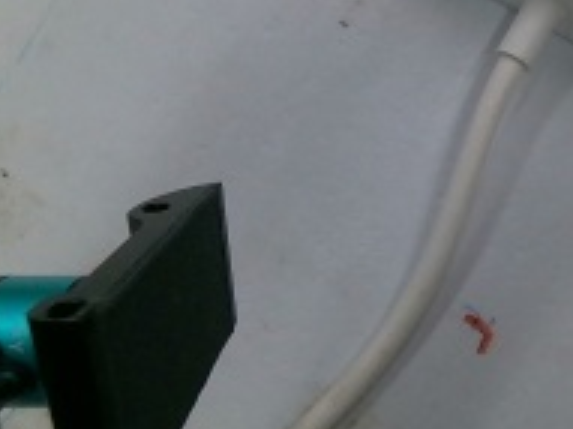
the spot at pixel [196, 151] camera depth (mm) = 192
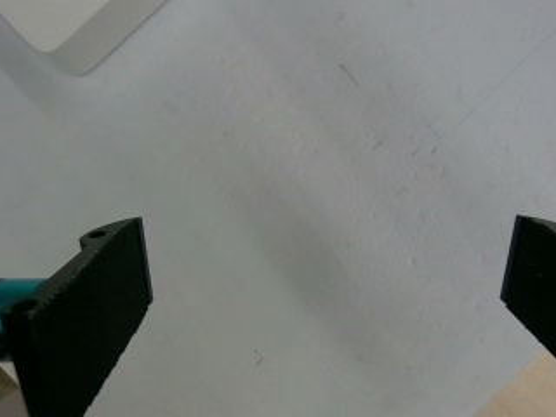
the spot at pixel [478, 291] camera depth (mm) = 198
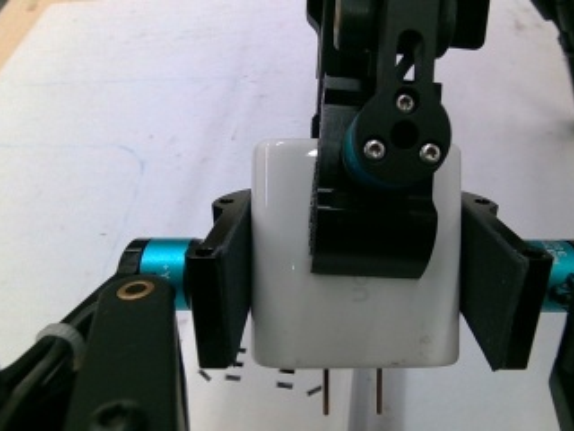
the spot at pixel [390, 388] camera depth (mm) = 193
